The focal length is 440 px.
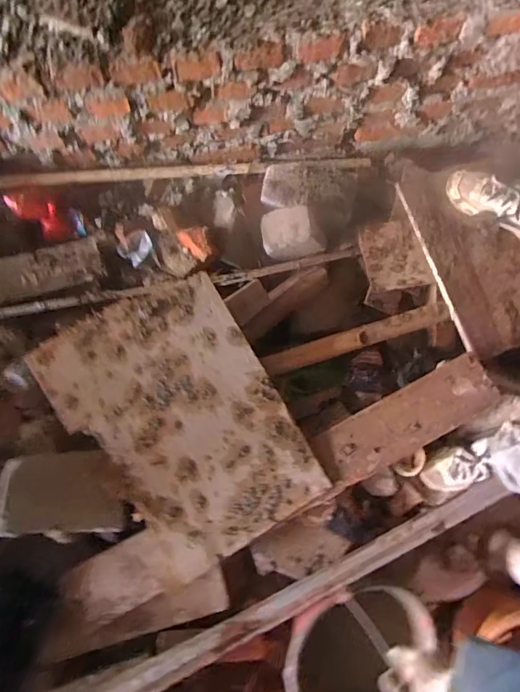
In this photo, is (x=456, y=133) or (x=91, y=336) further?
(x=456, y=133)

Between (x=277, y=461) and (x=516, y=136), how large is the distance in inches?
38.24

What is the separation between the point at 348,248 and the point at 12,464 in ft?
2.622

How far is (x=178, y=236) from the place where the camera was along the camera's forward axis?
94.2cm

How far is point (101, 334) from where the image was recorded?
0.780 meters

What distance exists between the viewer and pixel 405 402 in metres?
0.852

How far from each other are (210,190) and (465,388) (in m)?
0.676

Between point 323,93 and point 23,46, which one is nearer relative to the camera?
point 23,46

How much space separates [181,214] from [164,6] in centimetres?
35.8

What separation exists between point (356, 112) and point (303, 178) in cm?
16.6

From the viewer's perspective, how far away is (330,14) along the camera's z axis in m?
0.736

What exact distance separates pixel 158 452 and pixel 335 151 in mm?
782

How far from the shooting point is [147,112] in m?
0.817

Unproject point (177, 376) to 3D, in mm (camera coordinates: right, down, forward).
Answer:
(-150, 56, 795)

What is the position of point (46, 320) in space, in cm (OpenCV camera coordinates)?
(-43.3, -5.1, 88.5)

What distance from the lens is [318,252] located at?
0.996 meters

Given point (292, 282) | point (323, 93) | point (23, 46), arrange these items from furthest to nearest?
1. point (292, 282)
2. point (323, 93)
3. point (23, 46)

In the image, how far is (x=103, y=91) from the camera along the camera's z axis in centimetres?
76.8

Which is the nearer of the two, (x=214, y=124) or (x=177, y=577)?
(x=177, y=577)

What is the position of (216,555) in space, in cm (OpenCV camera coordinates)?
(-7.9, 38.2, 79.7)

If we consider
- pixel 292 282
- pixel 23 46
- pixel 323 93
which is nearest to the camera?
pixel 23 46

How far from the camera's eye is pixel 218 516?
788mm

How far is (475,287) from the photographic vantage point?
0.959m
